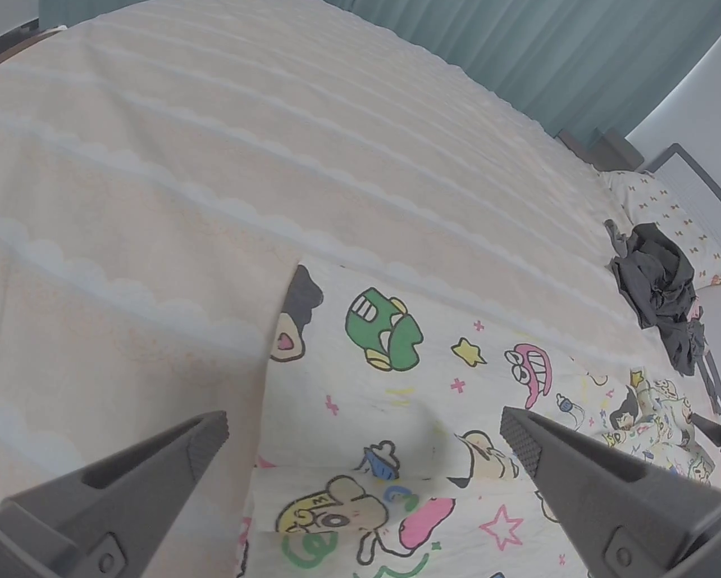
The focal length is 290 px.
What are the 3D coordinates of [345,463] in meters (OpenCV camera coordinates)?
(-0.006, 0.072, 0.111)

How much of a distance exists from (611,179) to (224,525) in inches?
63.59

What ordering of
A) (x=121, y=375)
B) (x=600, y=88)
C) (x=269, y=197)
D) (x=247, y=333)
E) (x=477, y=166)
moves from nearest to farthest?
(x=121, y=375) < (x=247, y=333) < (x=269, y=197) < (x=477, y=166) < (x=600, y=88)

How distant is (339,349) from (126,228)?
0.131 meters

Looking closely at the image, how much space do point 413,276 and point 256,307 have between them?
0.354ft

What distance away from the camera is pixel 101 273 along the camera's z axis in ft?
0.369

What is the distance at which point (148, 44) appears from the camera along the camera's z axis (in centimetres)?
22.1

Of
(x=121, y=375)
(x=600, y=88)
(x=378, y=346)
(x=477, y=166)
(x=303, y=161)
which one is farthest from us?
(x=600, y=88)

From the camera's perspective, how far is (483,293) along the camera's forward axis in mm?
226

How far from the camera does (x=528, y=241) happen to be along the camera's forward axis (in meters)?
0.317

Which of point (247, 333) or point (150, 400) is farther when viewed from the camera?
point (247, 333)

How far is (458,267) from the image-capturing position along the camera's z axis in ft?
0.749

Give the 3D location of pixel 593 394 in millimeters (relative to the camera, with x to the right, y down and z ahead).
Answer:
(204, 96, 206)

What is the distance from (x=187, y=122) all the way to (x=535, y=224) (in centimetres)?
41.8

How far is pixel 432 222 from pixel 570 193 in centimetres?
54.8

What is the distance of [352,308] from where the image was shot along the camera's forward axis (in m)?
0.161

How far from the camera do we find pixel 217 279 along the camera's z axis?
13.9 cm

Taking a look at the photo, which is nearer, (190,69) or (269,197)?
(269,197)

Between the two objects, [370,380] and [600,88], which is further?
[600,88]

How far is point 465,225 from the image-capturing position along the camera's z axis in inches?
10.53

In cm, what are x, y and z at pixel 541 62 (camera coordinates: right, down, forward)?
(84.5, -104.1, 98.2)

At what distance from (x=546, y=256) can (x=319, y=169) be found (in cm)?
28.7

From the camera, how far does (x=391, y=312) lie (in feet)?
0.561
